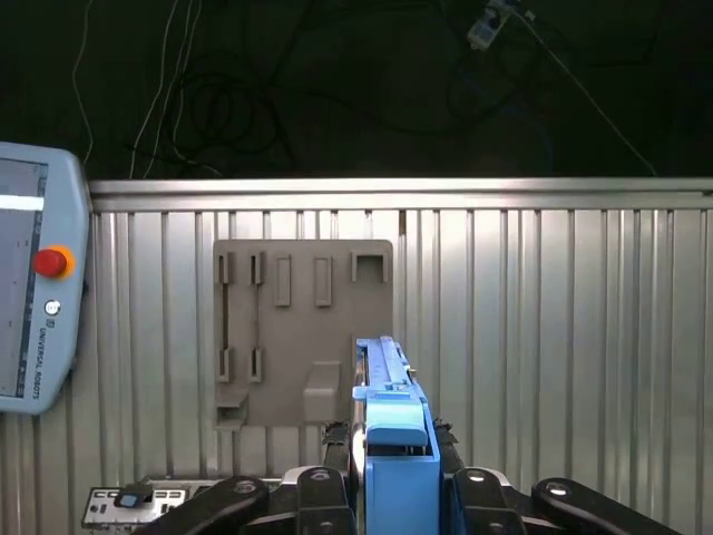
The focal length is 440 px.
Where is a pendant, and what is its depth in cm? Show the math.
Pixel: (33, 290)
Edge pixels: (45, 148), (45, 410)
Size in the image = 410 - 148 = 262 px
Physical size: about 28.7 cm
Depth = focal length * physical size / size in the image = 440 * 28.7 / 262 = 48.2 cm
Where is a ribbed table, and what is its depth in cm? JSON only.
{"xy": [557, 336], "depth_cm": 51.9}
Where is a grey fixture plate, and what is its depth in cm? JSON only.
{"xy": [295, 323], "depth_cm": 50.8}
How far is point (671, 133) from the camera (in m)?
1.329
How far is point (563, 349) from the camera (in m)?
0.519
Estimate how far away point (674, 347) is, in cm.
52.1
